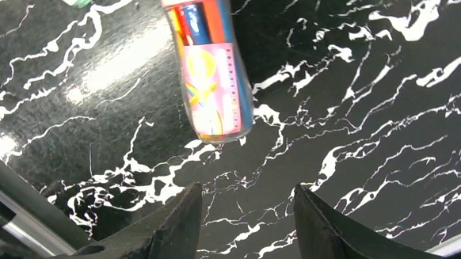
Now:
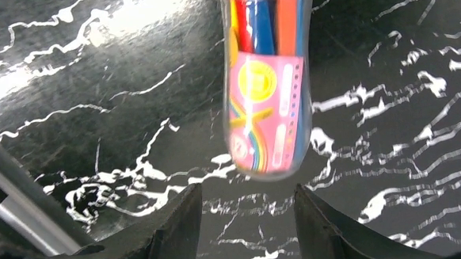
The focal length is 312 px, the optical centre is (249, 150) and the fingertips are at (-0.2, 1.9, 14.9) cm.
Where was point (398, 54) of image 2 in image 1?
[308, 34]
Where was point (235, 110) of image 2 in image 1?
[190, 91]
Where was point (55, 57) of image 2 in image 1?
[47, 81]
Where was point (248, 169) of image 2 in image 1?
[209, 136]
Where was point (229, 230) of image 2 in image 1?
[212, 210]
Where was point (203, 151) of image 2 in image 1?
[176, 140]
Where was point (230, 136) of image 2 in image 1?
[191, 114]
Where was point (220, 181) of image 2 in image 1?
[196, 165]
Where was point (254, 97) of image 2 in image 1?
[201, 77]
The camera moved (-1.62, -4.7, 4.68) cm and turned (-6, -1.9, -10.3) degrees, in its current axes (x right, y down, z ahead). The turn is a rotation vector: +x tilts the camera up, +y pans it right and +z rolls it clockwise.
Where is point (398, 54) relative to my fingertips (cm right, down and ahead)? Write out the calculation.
Match in image 1: (308, 34)
Lens distortion: small
Without the rotation = (308, 34) rotated by (6, 1.9, 10.3) degrees = (346, 9)
Parallax in x = 346 − 398 = -52 px
Pixels from centre = 346 − 249 = 97 px
Depth = (focal length × move right − pixels from centre × move ahead) ÷ parallax = (312 × (-1.62) − 97 × 4.68) ÷ (-52) = (-505.44 − 453.96) ÷ (-52) = -959.4 ÷ (-52) = 18.4 cm
Right of the camera ≈ 8.9 cm
Down from the camera ≈ -5.8 cm
From the fingertips = (right, down, depth) − fingertips = (8.9, -5.8, 18.4) − (-0.2, 1.9, 14.9) = (9.1, -7.7, 3.5) cm
Between the fingers? no
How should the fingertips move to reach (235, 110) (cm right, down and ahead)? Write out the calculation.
Match in image 1: (190, 91)
Lens distortion: small
Without the rotation = (190, 91) rotated by (6, 1.9, 10.3) degrees = (214, 48)
Parallax in y = 48 − 110 = -62 px
Pixels from centre = 48 − 150 = -102 px
Depth = (focal length × move down − pixels from centre × move ahead) ÷ parallax = (312 × (-4.7) − (-102) × 4.68) ÷ (-62) = (-1466.4 − (-477.36)) ÷ (-62) = -989.04 ÷ (-62) = 16.0 cm
Right of the camera = (x − centre x) × depth ÷ focal length = (235 − 249) × 16.0 ÷ 312 = -0.7 cm
Down from the camera = (y − centre y) × depth ÷ focal length = (110 − 150) × 16.0 ÷ 312 = -2.1 cm
From the fingertips = (right, down, depth) − fingertips = (-0.7, -2.1, 16.0) − (-0.2, 1.9, 14.9) = (-0.5, -4.0, 1.1) cm
Between the fingers? no
